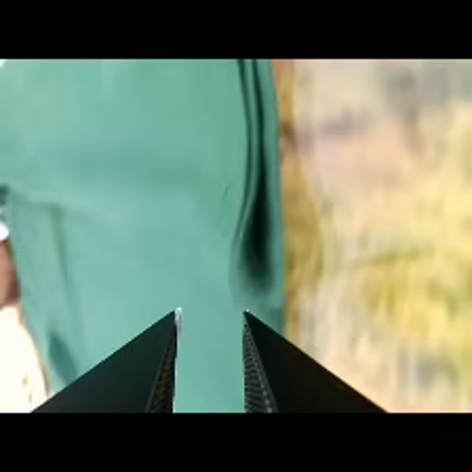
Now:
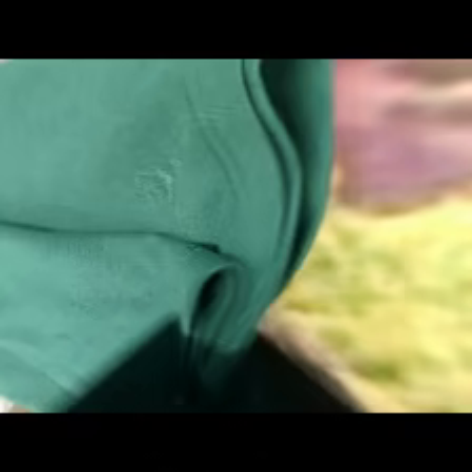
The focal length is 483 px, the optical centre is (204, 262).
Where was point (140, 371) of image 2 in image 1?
on the gripper
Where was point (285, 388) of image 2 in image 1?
on the gripper
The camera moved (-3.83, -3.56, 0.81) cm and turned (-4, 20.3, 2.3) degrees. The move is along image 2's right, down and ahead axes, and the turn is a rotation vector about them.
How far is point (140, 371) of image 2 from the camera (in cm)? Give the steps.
Same point in image 1: it moves with the camera, so can't triangulate
Depth ≈ 11.6 cm
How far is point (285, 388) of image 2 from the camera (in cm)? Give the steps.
Same point in image 1: it moves with the camera, so can't triangulate
Depth ≈ 11.0 cm
